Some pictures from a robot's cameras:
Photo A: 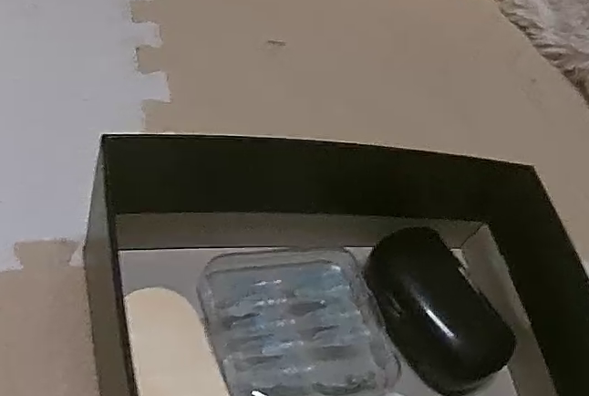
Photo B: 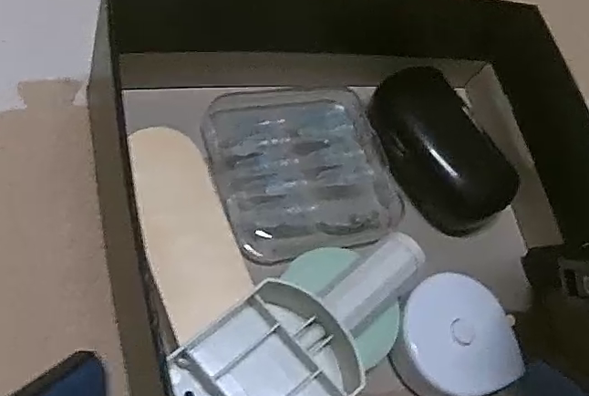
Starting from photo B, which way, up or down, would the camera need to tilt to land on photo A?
Up

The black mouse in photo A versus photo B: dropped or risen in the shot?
Dropped

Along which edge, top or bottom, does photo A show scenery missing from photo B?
Top

